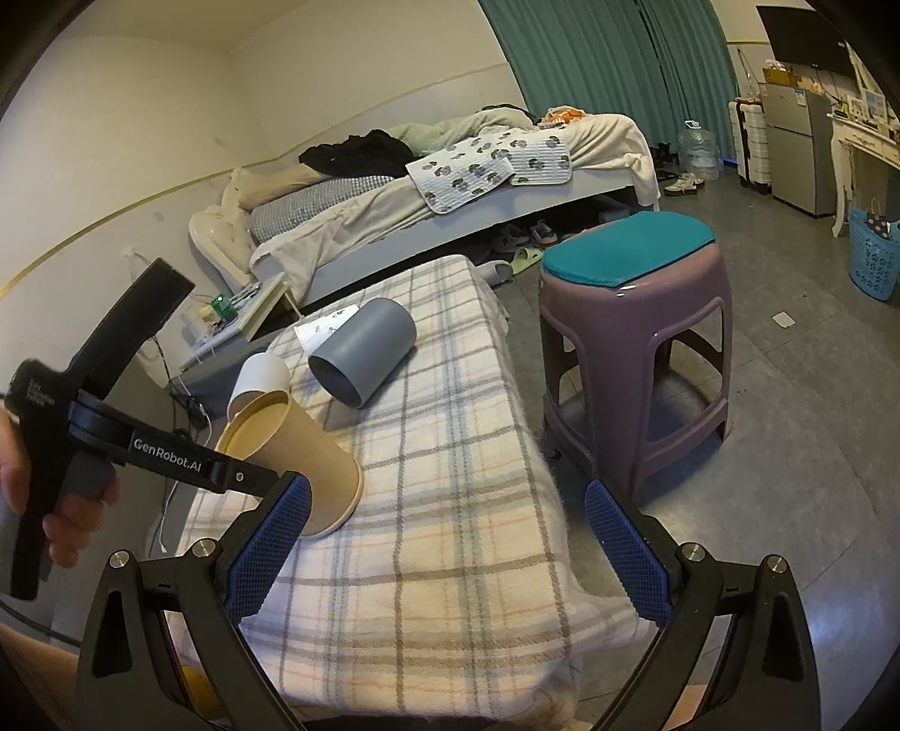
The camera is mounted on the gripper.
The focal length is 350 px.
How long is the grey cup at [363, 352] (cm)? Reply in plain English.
At full length, the grey cup at [363, 352] measures close to 12.0 centimeters.
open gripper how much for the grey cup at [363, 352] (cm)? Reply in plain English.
Side to side, the width of the grey cup at [363, 352] is about 7.0 centimeters.
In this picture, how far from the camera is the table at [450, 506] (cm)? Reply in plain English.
The z-distance from the camera to the table at [450, 506] is 21.9 centimeters.
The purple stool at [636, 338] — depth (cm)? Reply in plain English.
The picture puts the purple stool at [636, 338] at a depth of 42.7 centimeters.
